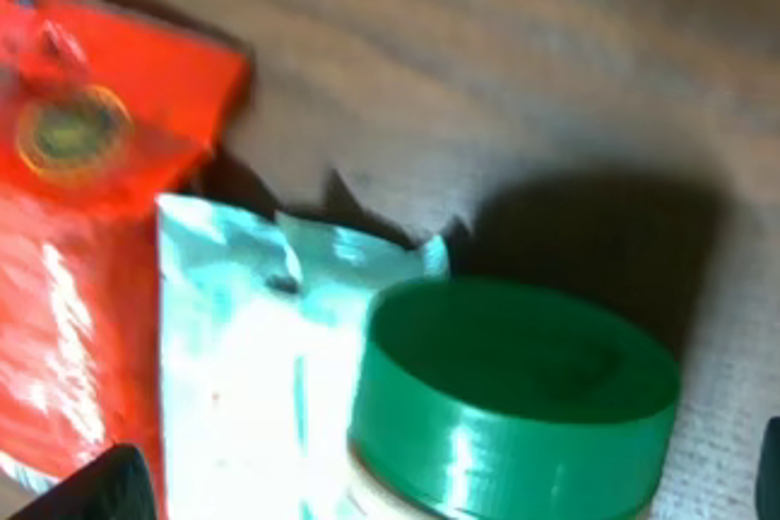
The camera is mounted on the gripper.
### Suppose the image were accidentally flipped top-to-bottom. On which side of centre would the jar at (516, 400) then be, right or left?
right

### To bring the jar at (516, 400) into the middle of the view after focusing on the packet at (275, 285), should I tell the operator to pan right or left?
right

